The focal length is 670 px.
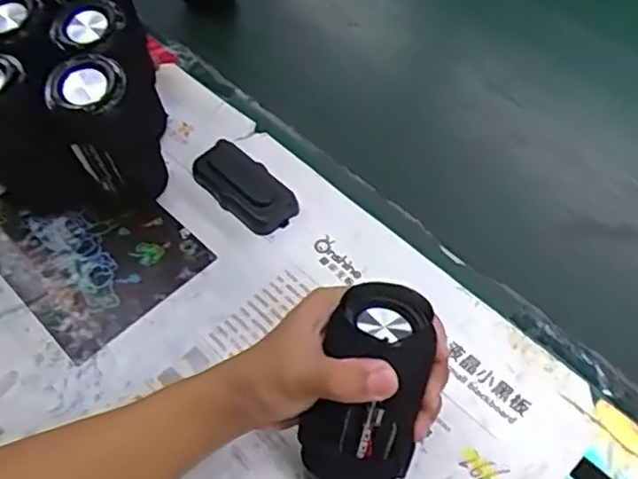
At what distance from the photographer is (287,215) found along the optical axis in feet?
1.997

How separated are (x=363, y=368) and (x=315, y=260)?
0.226 m

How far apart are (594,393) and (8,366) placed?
1.525 ft

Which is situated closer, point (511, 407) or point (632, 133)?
point (511, 407)

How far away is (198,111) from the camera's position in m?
0.697

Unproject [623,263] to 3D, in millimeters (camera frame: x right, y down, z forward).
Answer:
(291, 22, 637)

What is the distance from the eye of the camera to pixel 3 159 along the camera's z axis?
1.974 ft

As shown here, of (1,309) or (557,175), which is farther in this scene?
(557,175)

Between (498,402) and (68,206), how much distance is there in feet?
1.398

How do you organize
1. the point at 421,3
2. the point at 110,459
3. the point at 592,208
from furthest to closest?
the point at 421,3, the point at 592,208, the point at 110,459

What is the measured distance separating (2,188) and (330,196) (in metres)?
0.316

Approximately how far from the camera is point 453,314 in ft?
1.814

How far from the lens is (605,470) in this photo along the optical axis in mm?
481

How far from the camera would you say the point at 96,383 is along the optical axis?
0.534m

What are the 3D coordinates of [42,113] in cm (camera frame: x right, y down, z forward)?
(-21.9, -10.0, 52.6)

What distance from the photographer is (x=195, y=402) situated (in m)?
0.432

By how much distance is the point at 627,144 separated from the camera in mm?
614

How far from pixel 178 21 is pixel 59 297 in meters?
0.441

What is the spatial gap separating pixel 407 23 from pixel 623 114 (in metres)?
0.485

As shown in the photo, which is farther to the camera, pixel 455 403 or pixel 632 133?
pixel 632 133

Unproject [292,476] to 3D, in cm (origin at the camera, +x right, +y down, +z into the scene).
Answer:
(-1.9, 17.3, 48.8)

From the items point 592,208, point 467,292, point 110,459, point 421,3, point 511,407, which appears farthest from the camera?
point 421,3

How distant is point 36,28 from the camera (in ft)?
1.871
